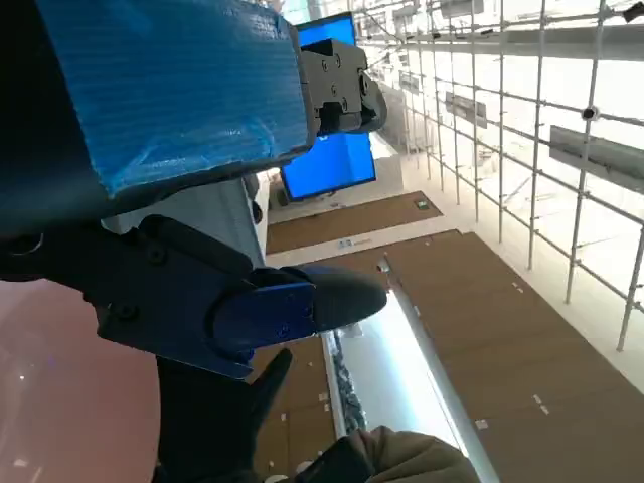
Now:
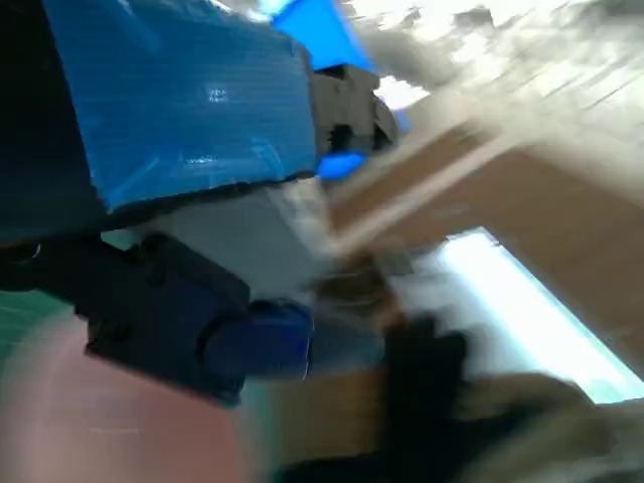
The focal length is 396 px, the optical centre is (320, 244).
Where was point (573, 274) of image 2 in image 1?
[458, 359]
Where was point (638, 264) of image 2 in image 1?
[511, 368]
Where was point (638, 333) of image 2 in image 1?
[492, 428]
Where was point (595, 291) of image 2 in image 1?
[471, 380]
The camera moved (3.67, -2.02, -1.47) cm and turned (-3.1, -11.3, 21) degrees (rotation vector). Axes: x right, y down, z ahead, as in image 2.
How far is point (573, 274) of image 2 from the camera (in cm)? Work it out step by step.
In image 1: (458, 359)
Lens distortion: small
With the camera's turn undone = (458, 359) rotated by (3.1, 11.3, -21) degrees = (582, 270)
Disparity in x = 582 - 573 = 9 px, too small to triangulate
Depth by eye ~ 230.2 cm
